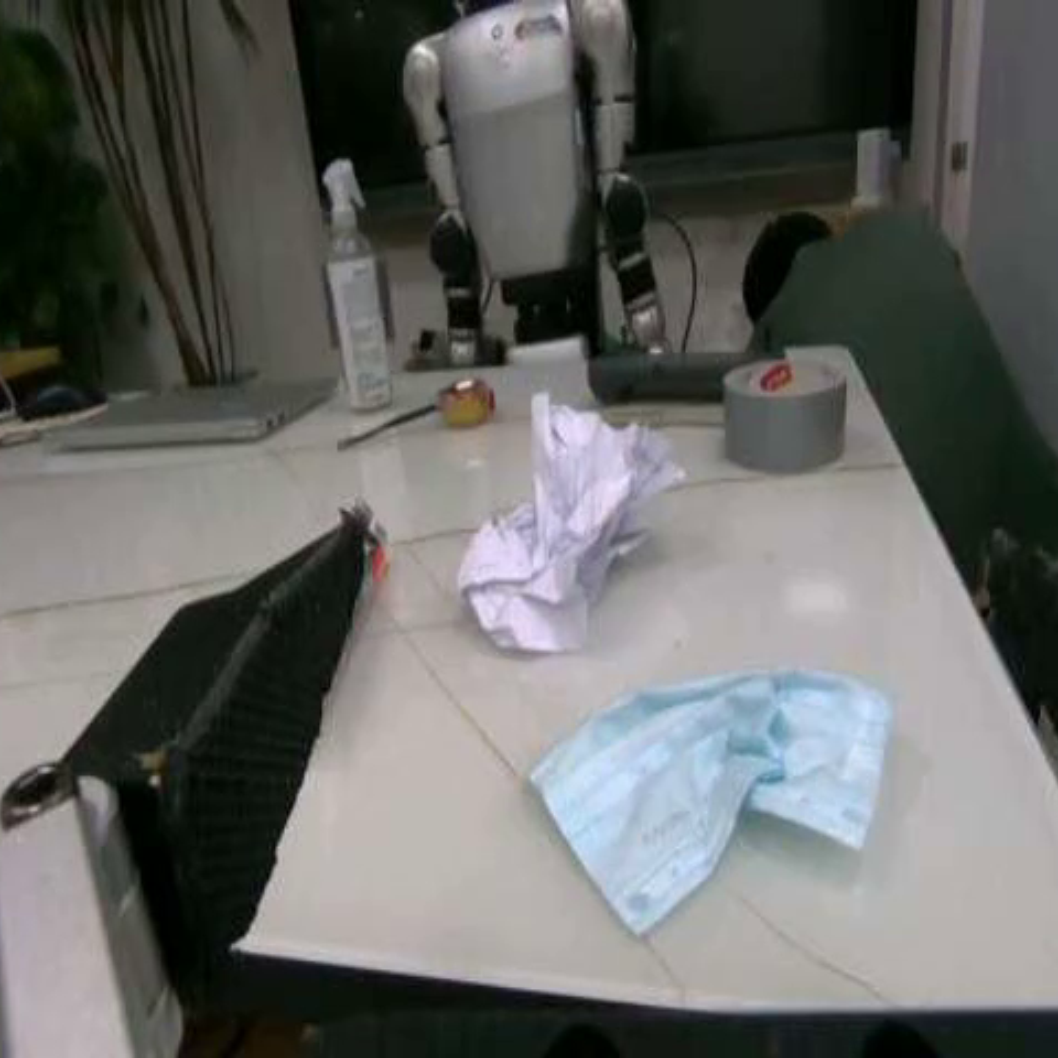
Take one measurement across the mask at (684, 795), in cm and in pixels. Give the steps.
Actual span ≈ 14.0 cm
Endpoints: (565, 843), (889, 714)
Span in the image = √((889 - 565)² + (843 - 714)²) = 349 px
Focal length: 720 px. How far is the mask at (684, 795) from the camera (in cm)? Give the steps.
Distance = focal length × actual span / span in the image = 720 × 14.0 / 349 = 28.9 cm
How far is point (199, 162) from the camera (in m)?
2.557
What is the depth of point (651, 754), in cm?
31.2
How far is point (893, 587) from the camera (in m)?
0.421
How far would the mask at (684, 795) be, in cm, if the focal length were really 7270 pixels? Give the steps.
Distance = focal length × actual span / span in the image = 7270 × 14.0 / 349 = 291.6 cm
